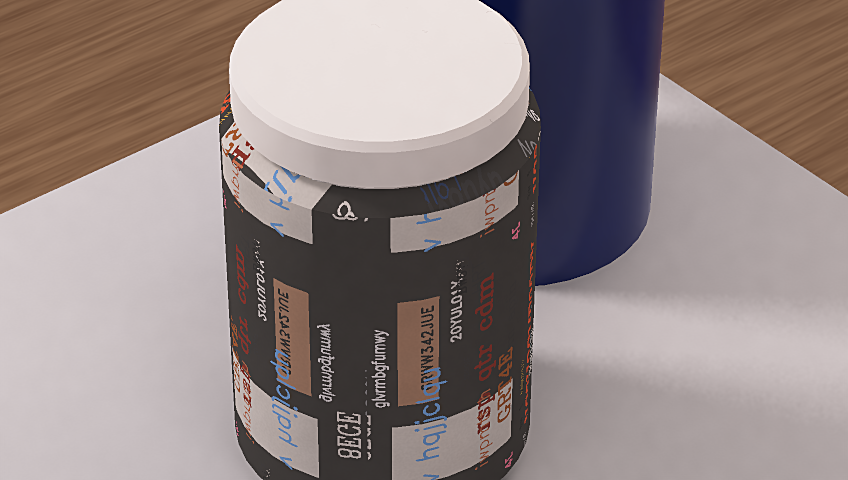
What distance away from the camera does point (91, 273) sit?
2.794 ft

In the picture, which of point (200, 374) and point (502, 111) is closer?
point (502, 111)

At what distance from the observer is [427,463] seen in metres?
0.748

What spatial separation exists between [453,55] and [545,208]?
0.125m

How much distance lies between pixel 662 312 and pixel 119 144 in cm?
121.0

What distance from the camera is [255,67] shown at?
70.9cm

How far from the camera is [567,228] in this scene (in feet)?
2.744

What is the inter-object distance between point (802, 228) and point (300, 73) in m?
0.227

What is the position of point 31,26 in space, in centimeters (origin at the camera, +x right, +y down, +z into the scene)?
(-30.4, -16.5, 212.6)

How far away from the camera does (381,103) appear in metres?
0.696

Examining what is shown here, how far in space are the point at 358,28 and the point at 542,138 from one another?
0.107 metres

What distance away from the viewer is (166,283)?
84.8cm

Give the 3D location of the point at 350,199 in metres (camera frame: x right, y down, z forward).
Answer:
(-0.019, -0.010, 0.693)

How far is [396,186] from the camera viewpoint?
690 millimetres

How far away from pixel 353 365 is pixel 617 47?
142 mm

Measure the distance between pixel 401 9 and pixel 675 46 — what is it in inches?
54.93

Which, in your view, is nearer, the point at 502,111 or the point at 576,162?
the point at 502,111

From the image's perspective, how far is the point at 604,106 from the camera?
0.814 meters

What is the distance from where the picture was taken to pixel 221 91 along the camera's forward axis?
206.0 centimetres

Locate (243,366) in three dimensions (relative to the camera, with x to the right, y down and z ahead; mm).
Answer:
(-50, 35, 754)
